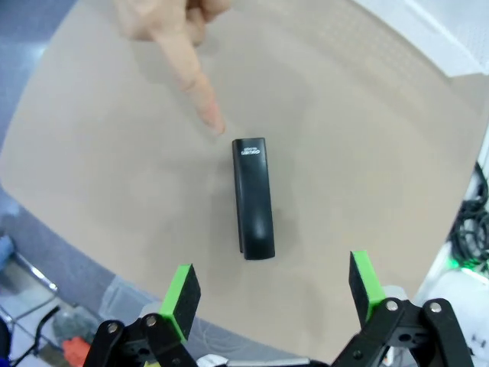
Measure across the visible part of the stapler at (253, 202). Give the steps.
Physical size: about 11.0 cm
Edge pixels: (248, 139), (258, 260)
Size in pixels = sqrt((258 - 248)^2 + (260 - 139)^2) = 121 px
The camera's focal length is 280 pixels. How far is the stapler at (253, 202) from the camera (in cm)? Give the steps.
Distance = focal length * physical size / size in pixels = 280 * 11.0 / 121 = 25.5 cm
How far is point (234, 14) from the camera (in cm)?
27.4
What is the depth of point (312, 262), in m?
0.304
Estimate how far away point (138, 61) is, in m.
0.272
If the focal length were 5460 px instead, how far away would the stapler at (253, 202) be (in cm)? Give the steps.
Distance = focal length * physical size / size in pixels = 5460 * 11.0 / 121 = 496.4 cm
